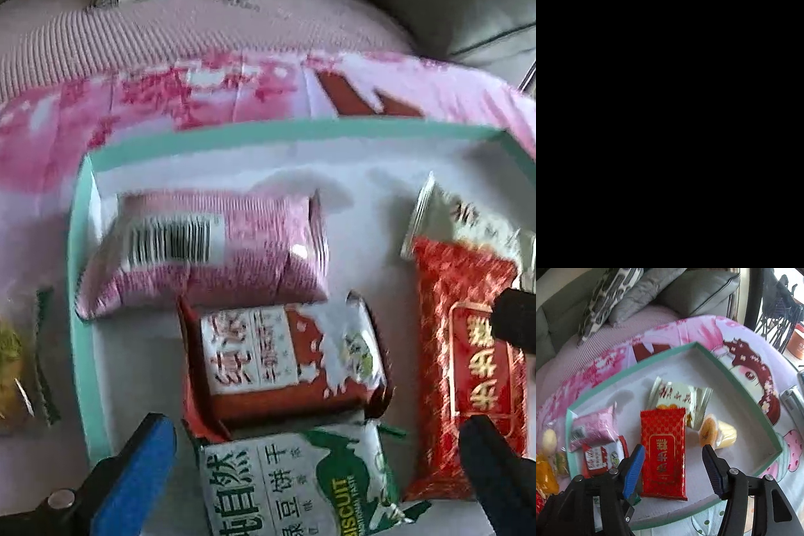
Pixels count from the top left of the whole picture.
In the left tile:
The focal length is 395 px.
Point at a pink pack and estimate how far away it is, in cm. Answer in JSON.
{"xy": [214, 257], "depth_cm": 14.2}
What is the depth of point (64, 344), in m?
0.146
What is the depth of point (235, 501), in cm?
10.9
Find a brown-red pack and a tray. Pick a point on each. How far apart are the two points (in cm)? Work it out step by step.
Brown-red pack: pixel (285, 365), depth ~ 13.4 cm
Tray: pixel (86, 321), depth ~ 13.2 cm
Gap across the image ~ 7.8 cm
Depth gap = 13.4 - 13.2 = 0.2 cm
Total distance = sqrt(gap across the image**2 + depth gap**2) = sqrt(7.8**2 + 0.2**2) = 7.8 cm
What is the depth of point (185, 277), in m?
0.143
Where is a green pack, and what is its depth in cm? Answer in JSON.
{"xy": [301, 497], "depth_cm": 11.2}
